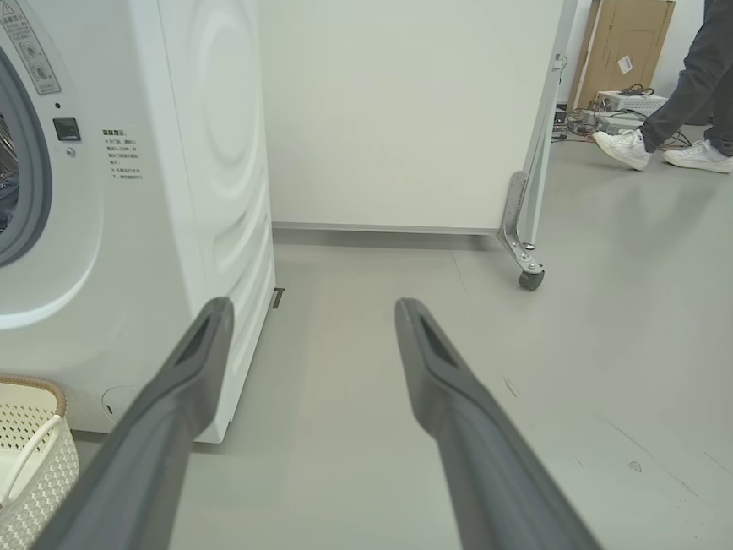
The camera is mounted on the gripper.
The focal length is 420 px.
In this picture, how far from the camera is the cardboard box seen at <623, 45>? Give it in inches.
around 118.9 inches

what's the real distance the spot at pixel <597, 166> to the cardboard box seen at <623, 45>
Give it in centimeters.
around 151.2 centimeters

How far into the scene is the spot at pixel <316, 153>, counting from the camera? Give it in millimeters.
around 1024 millimeters

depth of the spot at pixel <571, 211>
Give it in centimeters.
around 153.7 centimeters

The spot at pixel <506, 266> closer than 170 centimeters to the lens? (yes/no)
yes

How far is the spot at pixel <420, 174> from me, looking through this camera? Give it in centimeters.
around 107.7 centimeters

